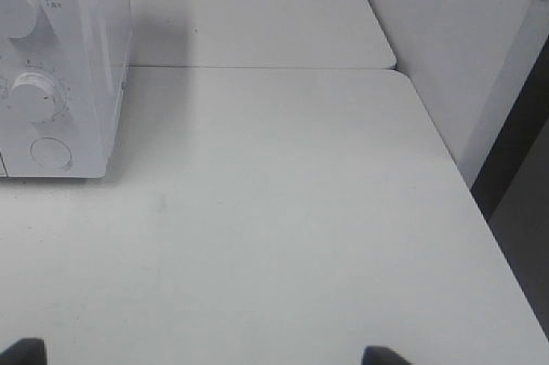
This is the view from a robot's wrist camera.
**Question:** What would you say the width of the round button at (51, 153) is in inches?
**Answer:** 1.4

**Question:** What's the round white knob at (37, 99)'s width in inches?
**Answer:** 1.5

